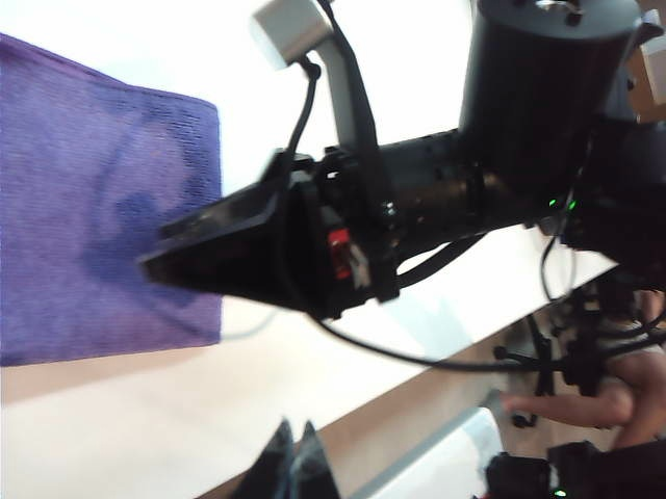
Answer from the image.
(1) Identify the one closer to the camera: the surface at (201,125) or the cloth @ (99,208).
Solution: cloth @ (99,208)
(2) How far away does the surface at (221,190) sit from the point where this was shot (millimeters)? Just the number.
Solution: 301
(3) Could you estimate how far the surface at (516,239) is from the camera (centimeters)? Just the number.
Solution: 76.9
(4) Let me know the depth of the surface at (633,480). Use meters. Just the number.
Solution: 0.427
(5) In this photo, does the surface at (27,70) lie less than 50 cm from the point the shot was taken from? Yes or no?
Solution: yes
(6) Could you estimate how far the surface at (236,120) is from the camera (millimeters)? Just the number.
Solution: 348
